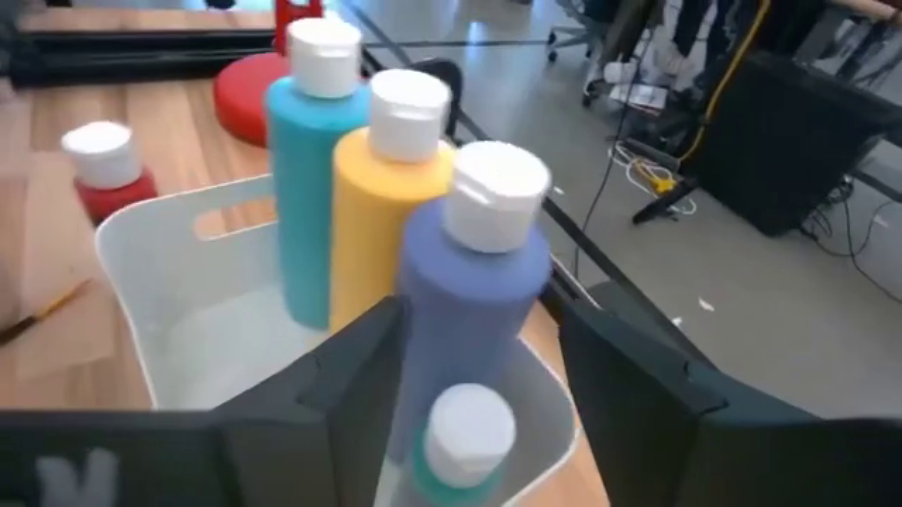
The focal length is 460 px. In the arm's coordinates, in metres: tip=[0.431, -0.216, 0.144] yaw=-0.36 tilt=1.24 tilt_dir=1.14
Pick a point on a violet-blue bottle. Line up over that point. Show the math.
Violet-blue bottle: at (474, 269)
Where the gripper would land: (453, 433)
Gap right in the image ~ -0.001 m
Gap up in the image ~ 0.029 m
Image right, in the arm's axes = (cos(yaw), sin(yaw)) = (cos(-0.36), sin(-0.36)) = (0.936, -0.352)
Image up, in the arm's axes = (-sin(yaw), cos(yaw)) = (0.352, 0.936)
Move = gap right * image right + gap up * image up = -0.001 * (0.936, -0.352) + 0.029 * (0.352, 0.936) = (0.009, 0.027) m
New position = tip + move = (0.431, -0.216) + (0.009, 0.027) = (0.440, -0.189) m
Distance to move = sqrt(0.009**2 + 0.027**2) = 0.028 m
Lined up before moving (within 0.02 m)? 0.028 >= 0.02, so no
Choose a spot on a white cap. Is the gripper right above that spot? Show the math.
White cap: at (502, 176)
Where the gripper would land: (453, 433)
Gap right in the image ~ 0.001 m
Gap up in the image ~ 0.039 m
Image right, in the arm's axes = (cos(yaw), sin(yaw)) = (cos(-0.36), sin(-0.36)) = (0.936, -0.352)
Image up, in the arm's axes = (-sin(yaw), cos(yaw)) = (0.352, 0.936)
Move = gap right * image right + gap up * image up = 0.001 * (0.936, -0.352) + 0.039 * (0.352, 0.936) = (0.015, 0.036) m
New position = tip + move = (0.431, -0.216) + (0.015, 0.036) = (0.446, -0.180) m
Distance to move = sqrt(0.015**2 + 0.036**2) = 0.039 m
Lined up (within 0.02 m)? 0.039 >= 0.02, so no
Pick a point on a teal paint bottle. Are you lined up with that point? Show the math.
Teal paint bottle: at (317, 99)
Where the gripper would land: (453, 433)
Gap right in the image ~ -0.064 m
Gap up in the image ~ 0.111 m
Image right, in the arm's axes = (cos(yaw), sin(yaw)) = (cos(-0.36), sin(-0.36)) = (0.936, -0.352)
Image up, in the arm's axes = (-sin(yaw), cos(yaw)) = (0.352, 0.936)
Move = gap right * image right + gap up * image up = -0.064 * (0.936, -0.352) + 0.111 * (0.352, 0.936) = (-0.021, 0.126) m
New position = tip + move = (0.431, -0.216) + (-0.021, 0.126) = (0.410, -0.090) m
Distance to move = sqrt((-0.021)**2 + 0.126**2) = 0.128 m
Lined up (within 0.02 m)? 0.128 >= 0.02, so no
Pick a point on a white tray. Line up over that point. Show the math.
White tray: at (217, 337)
Where the gripper would land: (453, 433)
Gap right in the image ~ -0.117 m
Gap up in the image ~ 0.096 m
Image right, in the arm's axes = (cos(yaw), sin(yaw)) = (cos(-0.36), sin(-0.36)) = (0.936, -0.352)
Image up, in the arm's axes = (-sin(yaw), cos(yaw)) = (0.352, 0.936)
Move = gap right * image right + gap up * image up = -0.117 * (0.936, -0.352) + 0.096 * (0.352, 0.936) = (-0.076, 0.131) m
New position = tip + move = (0.431, -0.216) + (-0.076, 0.131) = (0.355, -0.085) m
Distance to move = sqrt((-0.076)**2 + 0.131**2) = 0.151 m
Lined up before moving (within 0.02 m)? 0.151 >= 0.02, so no
